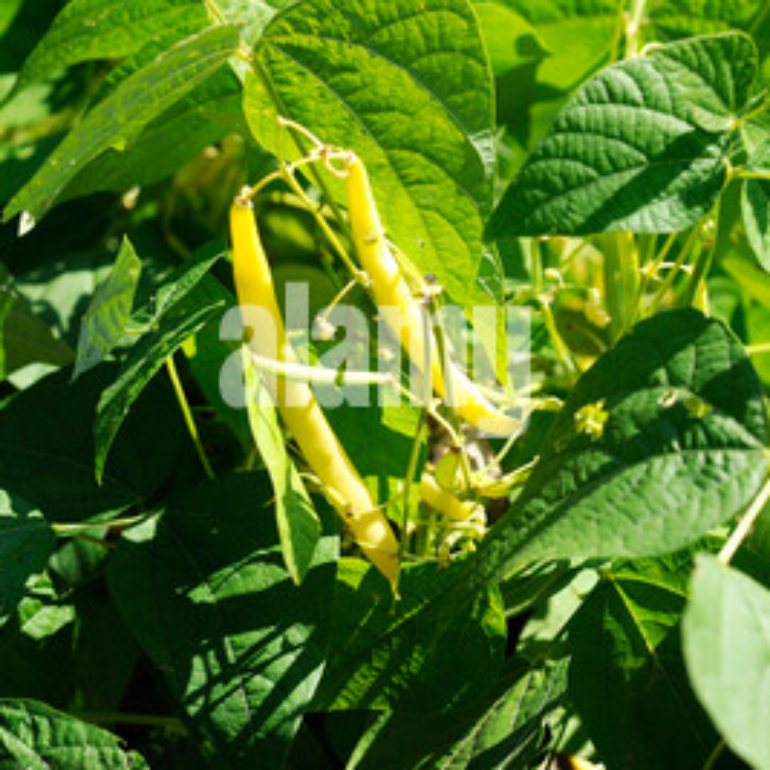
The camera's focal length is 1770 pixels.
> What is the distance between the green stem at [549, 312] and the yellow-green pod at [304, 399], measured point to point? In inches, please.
3.8 in.
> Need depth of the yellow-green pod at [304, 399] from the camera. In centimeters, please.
54.0 cm.
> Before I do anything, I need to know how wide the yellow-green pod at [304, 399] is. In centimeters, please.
1.2 cm.
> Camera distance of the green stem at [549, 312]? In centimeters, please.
58.5 cm.
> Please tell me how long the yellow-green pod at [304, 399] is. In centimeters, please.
12.7 cm.
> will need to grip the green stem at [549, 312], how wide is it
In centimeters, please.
0.3 cm.
